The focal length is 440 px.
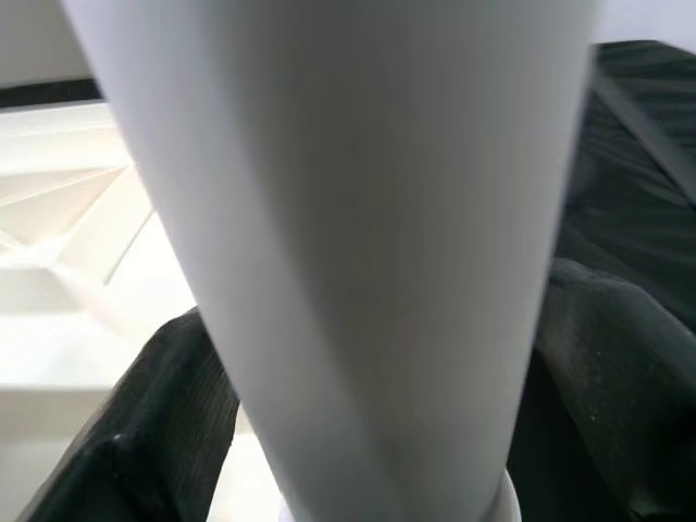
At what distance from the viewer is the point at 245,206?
2.01 inches

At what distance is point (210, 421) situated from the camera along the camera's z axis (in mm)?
67

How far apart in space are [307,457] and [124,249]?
229 mm

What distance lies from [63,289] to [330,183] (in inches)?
9.06

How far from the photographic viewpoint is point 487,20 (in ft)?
0.150

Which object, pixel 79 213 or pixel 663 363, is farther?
pixel 79 213

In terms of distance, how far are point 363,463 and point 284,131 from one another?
4.5 cm

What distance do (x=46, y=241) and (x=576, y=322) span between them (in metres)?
0.282

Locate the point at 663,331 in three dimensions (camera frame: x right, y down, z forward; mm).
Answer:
(43, 10, 60)

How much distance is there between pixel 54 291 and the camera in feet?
0.731

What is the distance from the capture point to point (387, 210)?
0.164ft

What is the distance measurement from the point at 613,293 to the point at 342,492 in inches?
2.01

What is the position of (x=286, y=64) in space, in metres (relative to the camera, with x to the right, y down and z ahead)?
(-0.006, -0.018, 0.042)

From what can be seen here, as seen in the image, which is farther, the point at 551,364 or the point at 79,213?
the point at 79,213

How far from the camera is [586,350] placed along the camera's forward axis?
0.231 ft

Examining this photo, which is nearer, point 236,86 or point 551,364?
point 236,86

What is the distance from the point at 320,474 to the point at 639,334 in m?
0.050

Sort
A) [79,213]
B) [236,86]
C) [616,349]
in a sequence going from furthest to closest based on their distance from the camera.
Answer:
1. [79,213]
2. [616,349]
3. [236,86]

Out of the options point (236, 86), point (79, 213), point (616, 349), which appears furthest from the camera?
point (79, 213)

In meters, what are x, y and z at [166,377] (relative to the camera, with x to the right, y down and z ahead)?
(-0.026, 0.017, 0.062)

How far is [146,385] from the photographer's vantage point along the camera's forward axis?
6.1cm

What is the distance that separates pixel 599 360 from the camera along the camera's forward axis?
0.068m

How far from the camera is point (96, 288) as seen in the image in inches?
9.01
